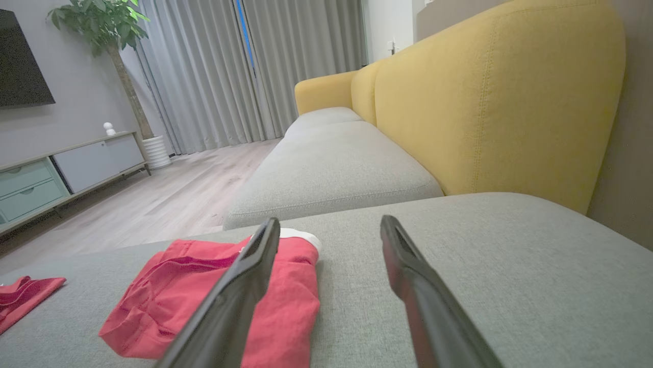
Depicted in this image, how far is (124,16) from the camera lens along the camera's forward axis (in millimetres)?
2472

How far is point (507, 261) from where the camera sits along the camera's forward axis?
0.869ft

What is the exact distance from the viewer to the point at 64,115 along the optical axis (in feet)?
7.252

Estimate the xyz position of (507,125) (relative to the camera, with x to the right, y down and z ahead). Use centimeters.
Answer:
(35.0, -15.4, 47.7)

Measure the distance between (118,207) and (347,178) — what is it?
2.092m

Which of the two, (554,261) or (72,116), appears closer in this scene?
(554,261)

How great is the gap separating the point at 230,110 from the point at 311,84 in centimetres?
147.9

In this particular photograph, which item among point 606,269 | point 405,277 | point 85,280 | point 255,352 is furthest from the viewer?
point 85,280

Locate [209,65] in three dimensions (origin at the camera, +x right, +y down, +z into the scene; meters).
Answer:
(-1.536, -1.843, 3.276)

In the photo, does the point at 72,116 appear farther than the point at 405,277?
Yes

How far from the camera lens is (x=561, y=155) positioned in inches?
19.46

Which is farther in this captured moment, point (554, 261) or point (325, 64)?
point (325, 64)

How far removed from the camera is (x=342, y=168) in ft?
2.232

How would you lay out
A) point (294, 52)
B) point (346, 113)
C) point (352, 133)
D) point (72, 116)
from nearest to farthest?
point (352, 133) → point (346, 113) → point (72, 116) → point (294, 52)

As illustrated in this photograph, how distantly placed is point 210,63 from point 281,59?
36.89 inches

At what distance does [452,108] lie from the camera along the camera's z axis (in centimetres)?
55.7

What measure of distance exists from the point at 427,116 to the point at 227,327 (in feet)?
2.482

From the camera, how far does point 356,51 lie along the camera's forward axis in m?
3.230

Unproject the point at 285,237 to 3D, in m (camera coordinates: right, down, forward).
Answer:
(-0.046, 0.036, 0.283)

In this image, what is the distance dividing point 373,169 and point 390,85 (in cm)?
62.2

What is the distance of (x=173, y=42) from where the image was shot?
10.357 feet

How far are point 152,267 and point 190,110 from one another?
395.0 cm

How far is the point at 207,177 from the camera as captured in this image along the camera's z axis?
7.426ft
